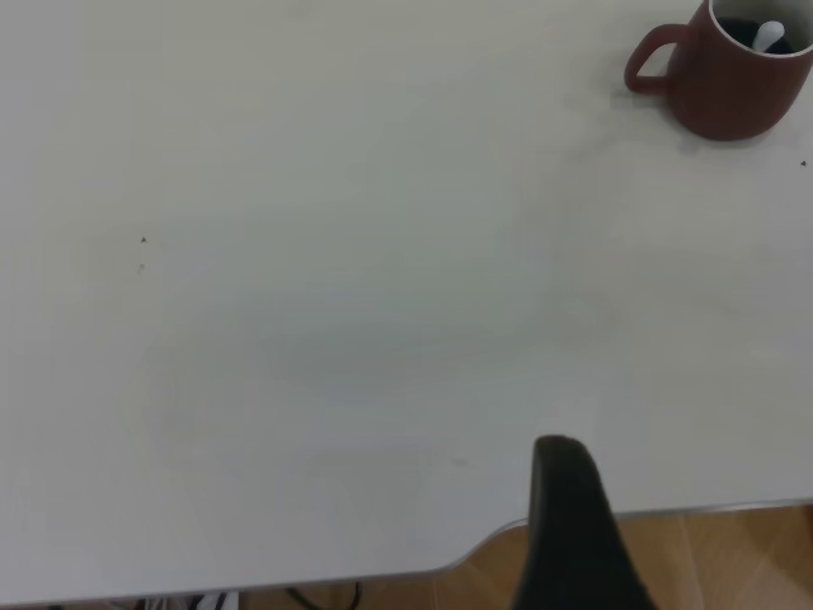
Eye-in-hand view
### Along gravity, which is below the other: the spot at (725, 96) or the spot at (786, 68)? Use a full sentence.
The one that's lower is the spot at (725, 96).

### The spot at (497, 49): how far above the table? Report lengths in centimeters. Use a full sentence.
Measured up from the table, the spot at (497, 49) is at 0.0 centimeters.

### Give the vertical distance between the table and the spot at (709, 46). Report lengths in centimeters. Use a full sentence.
The spot at (709, 46) is 7.9 centimeters above the table.

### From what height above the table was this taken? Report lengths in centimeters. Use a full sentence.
The lens's height over the table is 47.3 centimeters.

